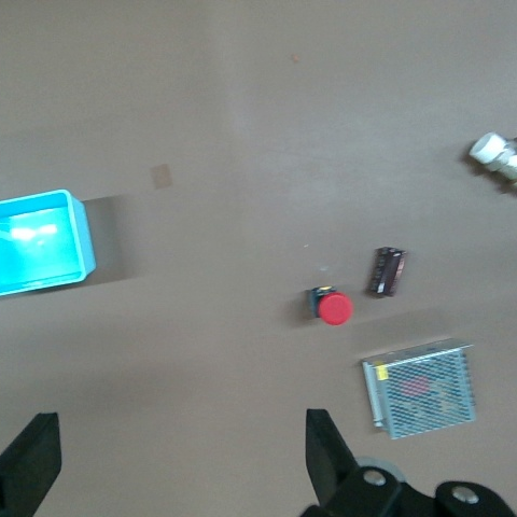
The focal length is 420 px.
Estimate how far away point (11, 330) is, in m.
0.560
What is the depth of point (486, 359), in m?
0.560
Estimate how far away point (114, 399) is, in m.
0.565
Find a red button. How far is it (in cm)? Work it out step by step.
Location: (335, 307)
Endpoints: (318, 308), (352, 308)
Size in pixels = 352 − 318 = 34 px
Physical size ≈ 4.0 cm
Distance = focal length × physical size / size in pixels = 420 × 4.0 / 34 = 49.4 cm
